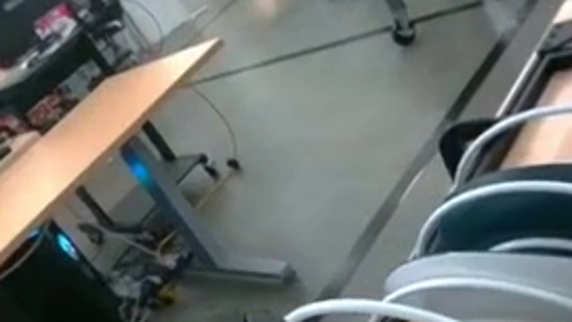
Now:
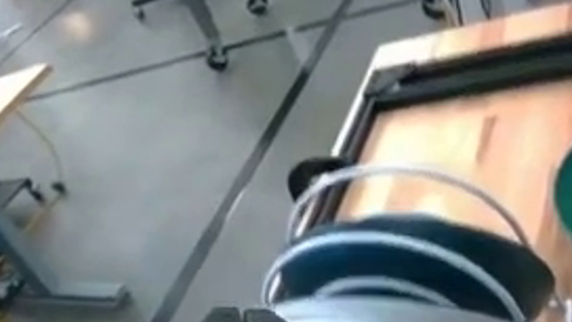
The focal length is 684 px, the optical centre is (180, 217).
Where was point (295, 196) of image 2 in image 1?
[451, 165]
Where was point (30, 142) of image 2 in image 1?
[208, 119]
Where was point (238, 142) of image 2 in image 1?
[421, 119]
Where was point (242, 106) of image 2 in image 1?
[428, 81]
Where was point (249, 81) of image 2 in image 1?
[437, 55]
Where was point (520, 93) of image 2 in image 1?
out of view
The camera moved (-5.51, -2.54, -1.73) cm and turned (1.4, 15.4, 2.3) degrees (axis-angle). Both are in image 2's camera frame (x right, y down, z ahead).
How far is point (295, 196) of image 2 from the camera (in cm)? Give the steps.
In image 1: (451, 165)
Lens distortion: small
Corrected for the turn = (451, 165) rotated by (-1.4, -15.4, -2.3) degrees = (252, 178)
Shift in x = 252 - 295 = -43 px
Pixels from centre = 252 - 180 = 72 px
Depth = (focal length * move right - pixels from centre * move ahead) / shift = (684 * (-5.51) - 72 * (-1.73)) / (-43) = (-3768.84 - (-124.56)) / (-43) = -3644.28 / (-43) = 84.8 cm
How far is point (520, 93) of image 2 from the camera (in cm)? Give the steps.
In image 1: out of view, so can't triangulate
Depth: about 76.9 cm
